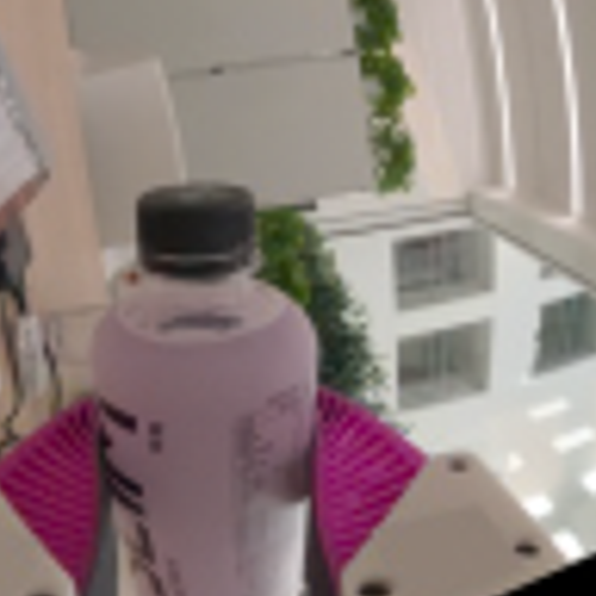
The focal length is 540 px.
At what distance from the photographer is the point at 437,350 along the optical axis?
271.51 inches

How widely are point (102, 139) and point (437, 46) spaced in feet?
23.257

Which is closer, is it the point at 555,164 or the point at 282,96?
the point at 282,96

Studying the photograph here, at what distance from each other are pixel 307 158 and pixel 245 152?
1.130 feet

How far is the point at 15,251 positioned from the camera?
541mm

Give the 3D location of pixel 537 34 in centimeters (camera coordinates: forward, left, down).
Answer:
(575.5, -315.2, -305.9)

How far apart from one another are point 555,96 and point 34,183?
665.5cm

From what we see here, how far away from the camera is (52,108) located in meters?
0.750

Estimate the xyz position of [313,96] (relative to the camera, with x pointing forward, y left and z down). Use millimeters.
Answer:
(2797, -103, -1078)

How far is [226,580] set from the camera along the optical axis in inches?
4.99

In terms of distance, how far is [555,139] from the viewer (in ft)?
19.657

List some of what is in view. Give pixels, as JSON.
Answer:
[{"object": "clear plastic bottle", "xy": [201, 419]}]

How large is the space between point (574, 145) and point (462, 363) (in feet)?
10.072

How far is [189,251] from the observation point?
0.106 m

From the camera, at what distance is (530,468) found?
18.804 ft

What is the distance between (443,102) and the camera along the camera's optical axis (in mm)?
7095

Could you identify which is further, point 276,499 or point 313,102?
point 313,102

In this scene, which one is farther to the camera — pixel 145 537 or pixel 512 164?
pixel 512 164
